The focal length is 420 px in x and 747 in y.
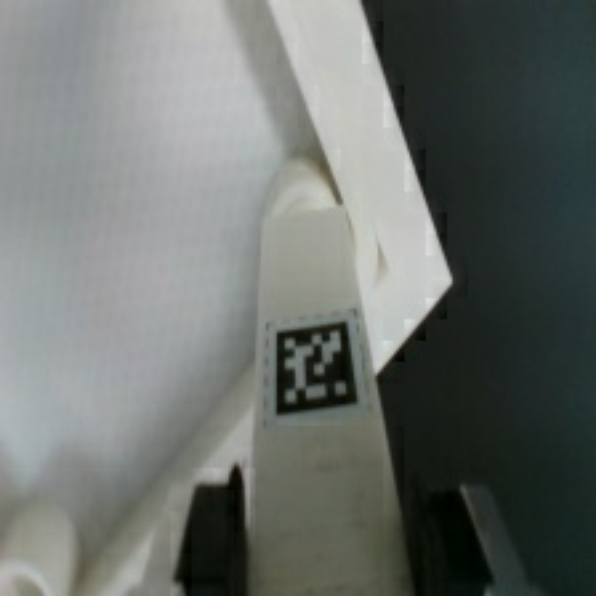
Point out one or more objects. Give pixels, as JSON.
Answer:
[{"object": "upright leg", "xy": [320, 400]}]

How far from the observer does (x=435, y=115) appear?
0.194 m

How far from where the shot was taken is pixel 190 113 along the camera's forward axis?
0.600ft

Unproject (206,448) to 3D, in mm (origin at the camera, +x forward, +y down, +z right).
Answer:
(200, 42, -46)

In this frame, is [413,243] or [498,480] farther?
[498,480]

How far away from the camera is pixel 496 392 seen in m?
0.229

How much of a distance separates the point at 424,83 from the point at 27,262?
0.608 ft

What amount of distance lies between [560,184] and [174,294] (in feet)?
0.623

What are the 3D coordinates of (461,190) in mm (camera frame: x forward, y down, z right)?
(203, -28, 77)

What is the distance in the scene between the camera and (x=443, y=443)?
233 mm

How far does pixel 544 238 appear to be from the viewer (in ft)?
0.697

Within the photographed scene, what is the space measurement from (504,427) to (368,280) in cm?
11.1

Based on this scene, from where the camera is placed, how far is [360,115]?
0.162 m

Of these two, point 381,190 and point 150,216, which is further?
point 150,216

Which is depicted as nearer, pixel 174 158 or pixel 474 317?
pixel 174 158

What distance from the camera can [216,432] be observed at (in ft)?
0.659

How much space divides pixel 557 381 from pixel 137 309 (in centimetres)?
22.2

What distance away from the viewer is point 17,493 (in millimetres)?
215
